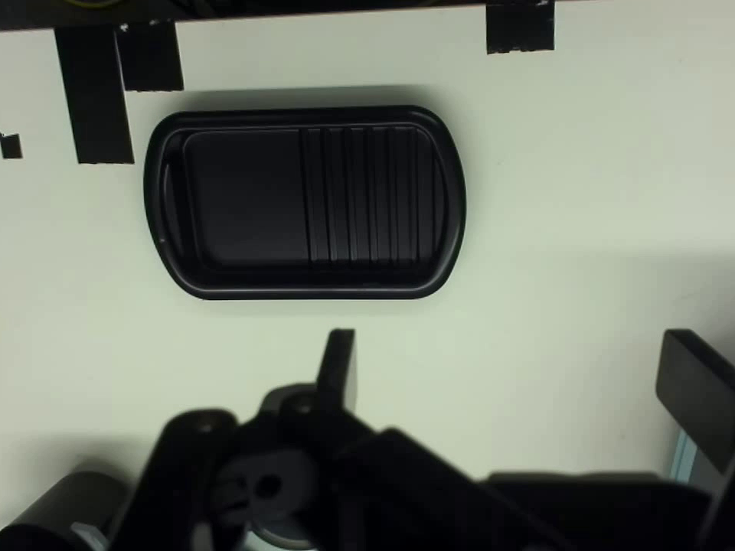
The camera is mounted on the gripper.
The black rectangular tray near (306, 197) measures 15.0 centimeters across.
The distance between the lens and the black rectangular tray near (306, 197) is 47.0 centimeters.
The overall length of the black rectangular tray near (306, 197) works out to 25.7 centimeters.
